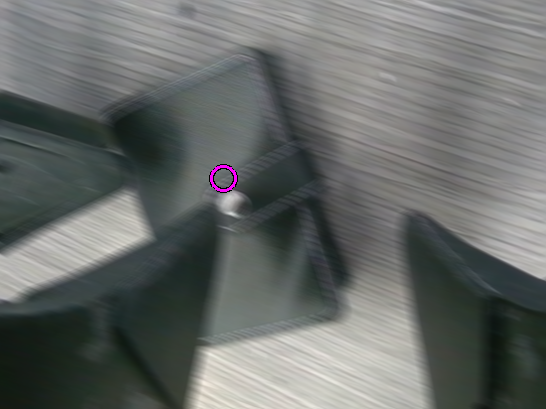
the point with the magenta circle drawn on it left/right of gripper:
Left
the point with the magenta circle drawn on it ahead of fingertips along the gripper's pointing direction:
0.019 m
